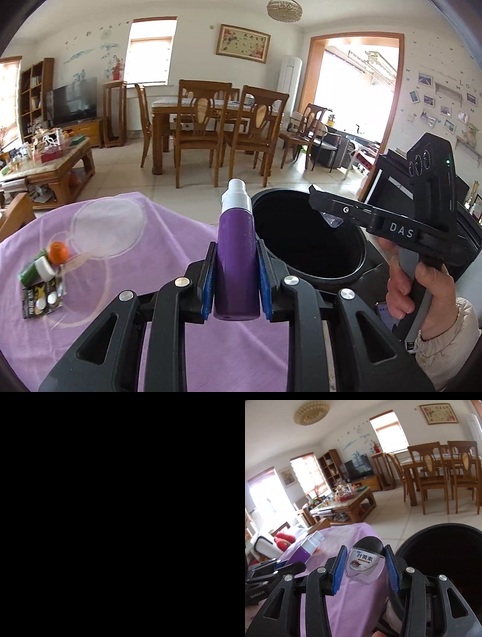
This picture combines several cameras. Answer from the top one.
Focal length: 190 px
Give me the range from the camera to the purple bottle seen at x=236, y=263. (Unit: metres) 0.096 metres.
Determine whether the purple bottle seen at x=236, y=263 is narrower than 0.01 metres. no
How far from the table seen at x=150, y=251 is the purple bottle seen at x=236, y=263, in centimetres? ~20.1 centimetres
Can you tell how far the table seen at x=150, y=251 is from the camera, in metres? Around 0.247 metres.
